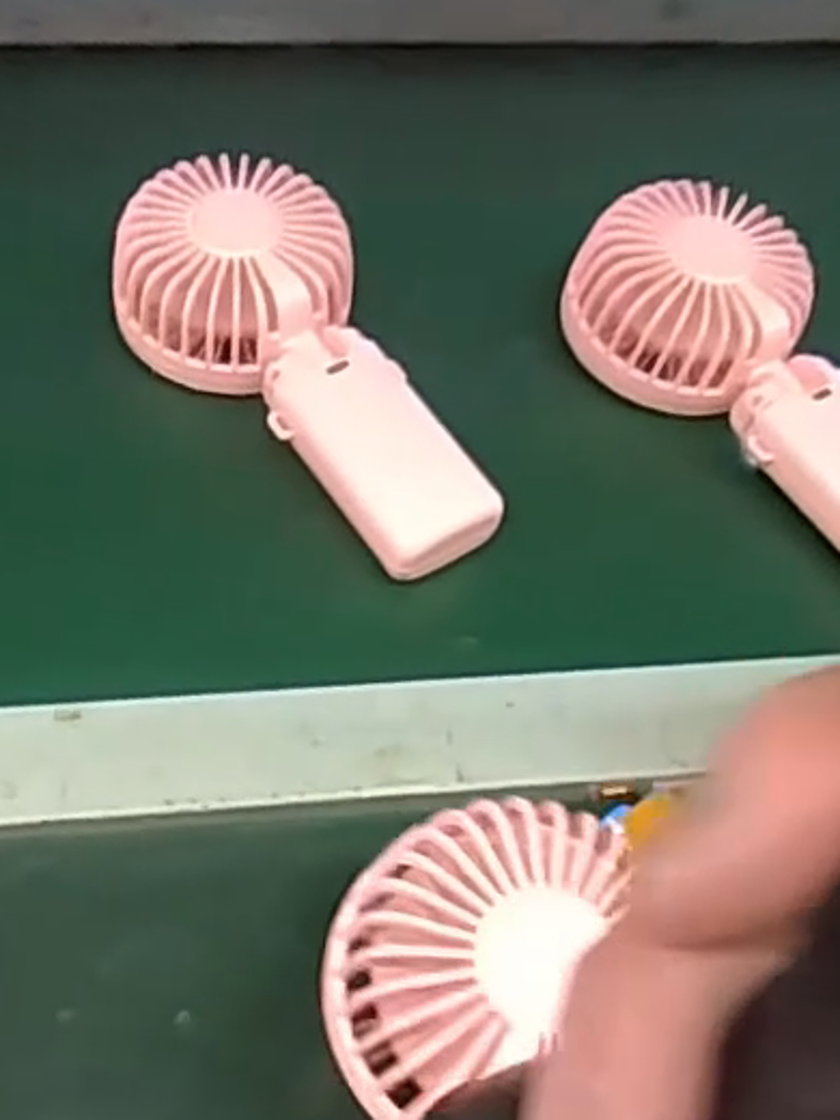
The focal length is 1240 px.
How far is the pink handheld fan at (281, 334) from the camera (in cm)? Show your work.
Opposite edges: (173, 164), (408, 583)
Real size ≈ 17.5 cm
Size in the image = sqrt((408 - 173)^2 + (583 - 164)^2) = 480 px
Depth = focal length * real size / size in the image = 1240 * 17.5 / 480 = 45.2 cm
